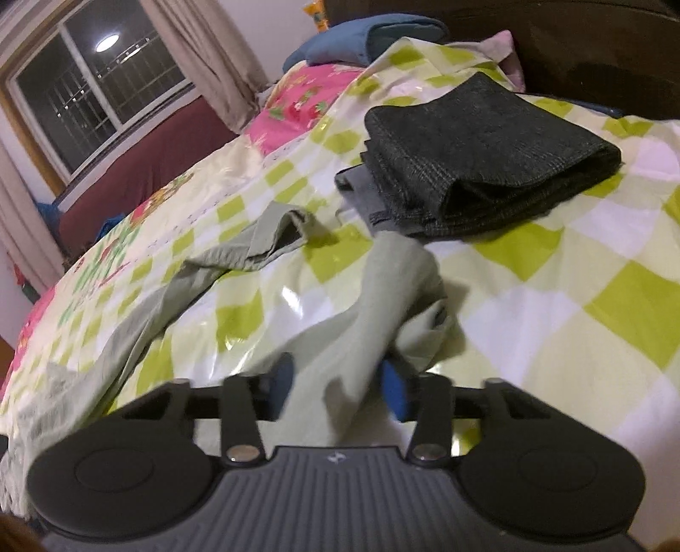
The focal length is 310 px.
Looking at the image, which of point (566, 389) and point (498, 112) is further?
point (498, 112)

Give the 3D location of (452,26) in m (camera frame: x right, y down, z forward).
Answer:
(0.267, -0.583, 0.499)

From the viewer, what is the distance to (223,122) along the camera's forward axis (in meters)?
1.793

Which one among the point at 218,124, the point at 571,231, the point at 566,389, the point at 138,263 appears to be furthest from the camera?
the point at 218,124

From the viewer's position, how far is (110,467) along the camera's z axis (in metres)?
0.042

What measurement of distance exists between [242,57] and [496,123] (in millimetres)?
2145

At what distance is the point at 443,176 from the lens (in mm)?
199

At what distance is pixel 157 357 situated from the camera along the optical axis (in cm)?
28.9

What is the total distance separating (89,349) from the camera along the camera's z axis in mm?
408

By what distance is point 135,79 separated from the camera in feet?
5.417

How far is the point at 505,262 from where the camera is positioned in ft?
0.634

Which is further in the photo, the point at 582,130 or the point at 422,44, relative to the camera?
the point at 422,44

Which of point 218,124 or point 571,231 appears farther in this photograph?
point 218,124

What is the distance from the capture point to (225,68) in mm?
1618

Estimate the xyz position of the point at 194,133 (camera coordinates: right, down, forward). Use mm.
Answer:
(-925, -1000, 1783)

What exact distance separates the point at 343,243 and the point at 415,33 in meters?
0.512

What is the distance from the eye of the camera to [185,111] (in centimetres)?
170.8

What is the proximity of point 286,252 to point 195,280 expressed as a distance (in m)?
0.130

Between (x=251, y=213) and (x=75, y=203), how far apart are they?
7.421ft

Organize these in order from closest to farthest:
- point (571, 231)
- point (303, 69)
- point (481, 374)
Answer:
point (481, 374), point (571, 231), point (303, 69)

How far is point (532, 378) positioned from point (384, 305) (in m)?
0.085

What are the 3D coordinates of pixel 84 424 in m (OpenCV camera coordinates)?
(-0.293, 0.164, 0.257)

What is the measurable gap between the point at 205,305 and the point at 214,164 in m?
0.657
